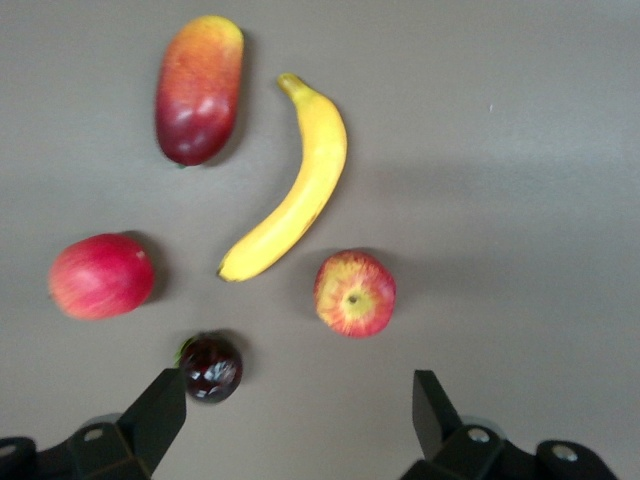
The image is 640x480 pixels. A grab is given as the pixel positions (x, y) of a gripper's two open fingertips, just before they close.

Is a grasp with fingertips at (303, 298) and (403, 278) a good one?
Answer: Yes

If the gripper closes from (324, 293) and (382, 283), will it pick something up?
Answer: No

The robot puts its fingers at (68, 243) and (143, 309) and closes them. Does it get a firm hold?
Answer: Yes

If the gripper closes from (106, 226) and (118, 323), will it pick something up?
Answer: Yes

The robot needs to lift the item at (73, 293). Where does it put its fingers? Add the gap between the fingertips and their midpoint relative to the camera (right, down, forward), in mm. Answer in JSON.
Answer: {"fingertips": [[81, 230], [130, 321]], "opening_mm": 90, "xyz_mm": [-192, 29, 341]}

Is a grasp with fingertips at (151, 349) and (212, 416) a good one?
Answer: No

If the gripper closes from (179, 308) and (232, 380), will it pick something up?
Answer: No

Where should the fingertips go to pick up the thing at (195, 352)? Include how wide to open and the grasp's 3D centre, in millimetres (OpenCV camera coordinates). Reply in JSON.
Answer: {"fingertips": [[188, 375], [248, 348]], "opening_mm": 65, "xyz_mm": [-100, 112, 368]}

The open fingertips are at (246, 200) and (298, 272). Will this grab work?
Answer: Yes

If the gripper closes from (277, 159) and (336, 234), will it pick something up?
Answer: Yes

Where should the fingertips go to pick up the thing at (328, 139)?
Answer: [[277, 185], [338, 205]]

